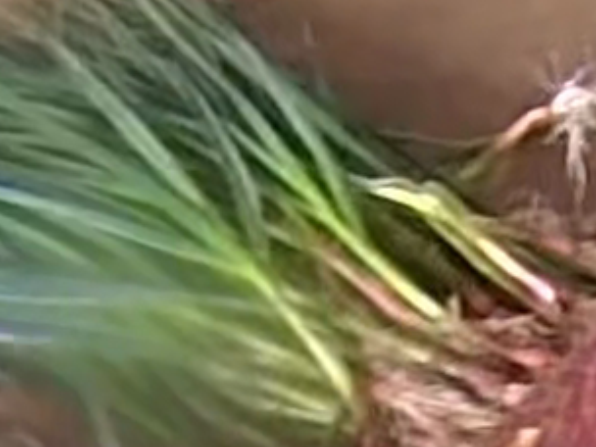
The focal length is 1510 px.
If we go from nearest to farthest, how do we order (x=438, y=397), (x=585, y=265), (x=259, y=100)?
(x=438, y=397) < (x=585, y=265) < (x=259, y=100)

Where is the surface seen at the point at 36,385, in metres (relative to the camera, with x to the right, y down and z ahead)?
(-0.147, 0.091, 0.844)

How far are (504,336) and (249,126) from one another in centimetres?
23.1

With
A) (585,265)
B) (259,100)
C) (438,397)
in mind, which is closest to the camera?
(438,397)

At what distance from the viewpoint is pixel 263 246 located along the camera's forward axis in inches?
34.44

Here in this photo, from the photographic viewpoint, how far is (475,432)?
78.6cm

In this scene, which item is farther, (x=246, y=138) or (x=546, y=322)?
(x=246, y=138)

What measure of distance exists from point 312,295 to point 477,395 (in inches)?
4.46

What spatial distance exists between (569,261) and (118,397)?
279mm

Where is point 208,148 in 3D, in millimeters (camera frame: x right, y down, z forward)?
(-56, -47, 949)

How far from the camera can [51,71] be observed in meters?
1.060

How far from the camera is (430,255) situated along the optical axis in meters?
0.872

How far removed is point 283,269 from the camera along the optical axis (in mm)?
861

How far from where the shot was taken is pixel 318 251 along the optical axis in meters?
0.866

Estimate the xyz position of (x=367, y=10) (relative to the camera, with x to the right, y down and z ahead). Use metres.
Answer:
(0.061, -0.185, 1.334)

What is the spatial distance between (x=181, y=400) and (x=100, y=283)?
0.092 meters

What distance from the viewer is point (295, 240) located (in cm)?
87.4

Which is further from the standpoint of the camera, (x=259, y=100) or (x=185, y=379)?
(x=259, y=100)

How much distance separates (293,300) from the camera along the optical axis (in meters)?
0.845

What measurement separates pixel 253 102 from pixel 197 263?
16.7 centimetres

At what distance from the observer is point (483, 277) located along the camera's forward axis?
2.831ft

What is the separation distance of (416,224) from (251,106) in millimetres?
159
